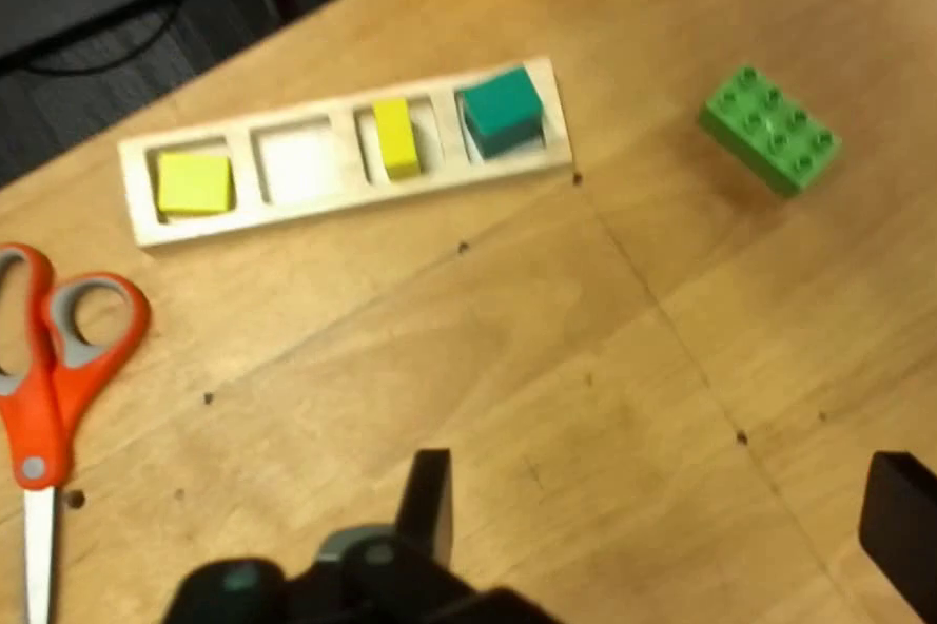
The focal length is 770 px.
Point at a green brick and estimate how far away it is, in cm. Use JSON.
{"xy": [770, 129], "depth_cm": 37.6}
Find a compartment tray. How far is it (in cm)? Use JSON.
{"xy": [241, 170], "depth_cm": 37.2}
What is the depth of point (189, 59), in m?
1.26
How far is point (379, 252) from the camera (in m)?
0.38
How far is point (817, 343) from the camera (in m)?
0.38
